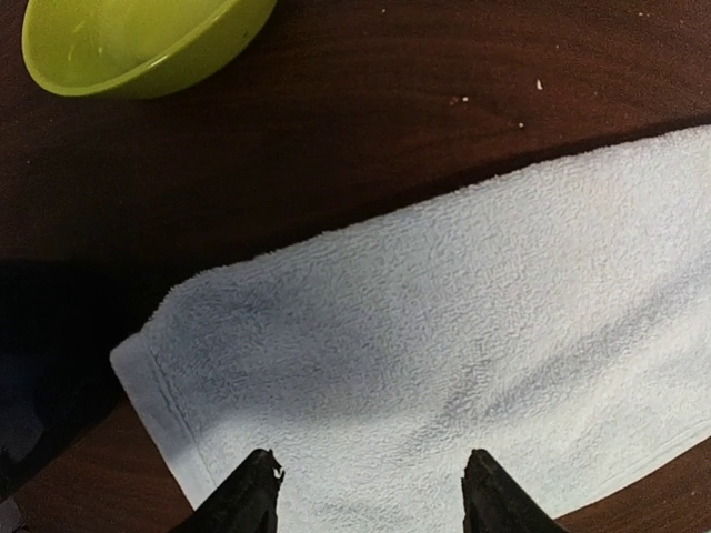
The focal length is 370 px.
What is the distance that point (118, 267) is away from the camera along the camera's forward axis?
0.142m

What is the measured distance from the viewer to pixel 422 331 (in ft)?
0.442

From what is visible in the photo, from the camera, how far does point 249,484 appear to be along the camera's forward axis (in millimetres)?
74

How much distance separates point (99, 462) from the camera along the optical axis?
15.3 centimetres

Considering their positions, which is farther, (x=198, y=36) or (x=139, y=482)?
(x=139, y=482)

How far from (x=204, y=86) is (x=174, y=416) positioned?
0.137 m

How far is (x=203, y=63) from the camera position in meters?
0.104

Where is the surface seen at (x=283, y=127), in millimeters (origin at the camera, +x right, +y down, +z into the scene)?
(-31, -59, 135)

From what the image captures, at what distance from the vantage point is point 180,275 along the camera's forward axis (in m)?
0.142

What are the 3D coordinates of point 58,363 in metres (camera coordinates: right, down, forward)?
(-0.108, 0.030, 0.099)

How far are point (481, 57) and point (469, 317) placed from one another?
105 millimetres

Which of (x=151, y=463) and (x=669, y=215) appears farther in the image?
(x=151, y=463)

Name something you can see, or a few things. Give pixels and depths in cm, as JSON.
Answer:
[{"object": "lime-green bowl", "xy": [133, 44], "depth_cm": 12.3}]

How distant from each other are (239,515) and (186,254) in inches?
4.21

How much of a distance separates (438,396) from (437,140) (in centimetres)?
9.8

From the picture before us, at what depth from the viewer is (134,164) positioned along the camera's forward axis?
138 mm

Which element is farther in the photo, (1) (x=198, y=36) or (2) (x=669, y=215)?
(2) (x=669, y=215)

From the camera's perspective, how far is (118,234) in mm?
141
